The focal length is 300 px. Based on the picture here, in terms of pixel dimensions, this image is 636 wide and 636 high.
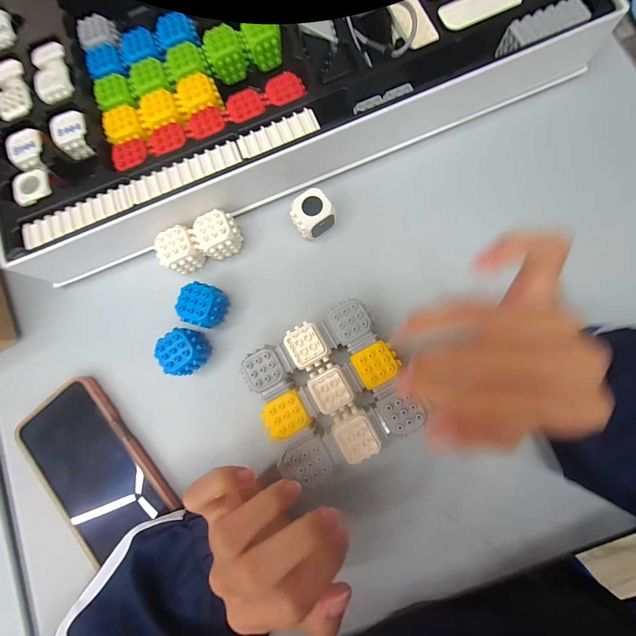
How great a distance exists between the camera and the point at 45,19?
284mm

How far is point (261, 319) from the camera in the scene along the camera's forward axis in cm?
27.7

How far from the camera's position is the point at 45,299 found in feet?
0.97

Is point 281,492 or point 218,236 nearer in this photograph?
point 281,492

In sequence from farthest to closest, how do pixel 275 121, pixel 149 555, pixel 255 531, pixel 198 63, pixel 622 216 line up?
pixel 622 216 → pixel 198 63 → pixel 275 121 → pixel 149 555 → pixel 255 531

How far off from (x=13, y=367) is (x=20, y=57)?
29.8cm

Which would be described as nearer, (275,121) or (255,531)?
(255,531)

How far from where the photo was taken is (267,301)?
279 millimetres

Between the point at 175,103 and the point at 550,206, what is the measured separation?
0.42 m

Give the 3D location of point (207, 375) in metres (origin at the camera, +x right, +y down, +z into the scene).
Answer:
(-0.103, 0.053, 0.276)

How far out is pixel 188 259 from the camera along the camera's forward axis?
0.26 m

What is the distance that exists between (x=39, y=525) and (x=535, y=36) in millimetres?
615

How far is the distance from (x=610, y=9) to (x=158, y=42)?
0.39 meters

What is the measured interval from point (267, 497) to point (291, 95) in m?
0.31

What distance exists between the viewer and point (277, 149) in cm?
24.8

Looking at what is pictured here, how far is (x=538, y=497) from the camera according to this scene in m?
0.24

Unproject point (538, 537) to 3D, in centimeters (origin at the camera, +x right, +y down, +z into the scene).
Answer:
(17.4, 17.3, 23.5)

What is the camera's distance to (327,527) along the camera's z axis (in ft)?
0.48

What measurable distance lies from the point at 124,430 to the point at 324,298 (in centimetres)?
21.7

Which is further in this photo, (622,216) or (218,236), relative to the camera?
(622,216)

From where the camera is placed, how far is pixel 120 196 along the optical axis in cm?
25.2

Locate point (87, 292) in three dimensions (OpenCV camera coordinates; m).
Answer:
(-0.234, -0.026, 0.301)

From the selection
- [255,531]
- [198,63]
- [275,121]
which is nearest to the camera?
[255,531]
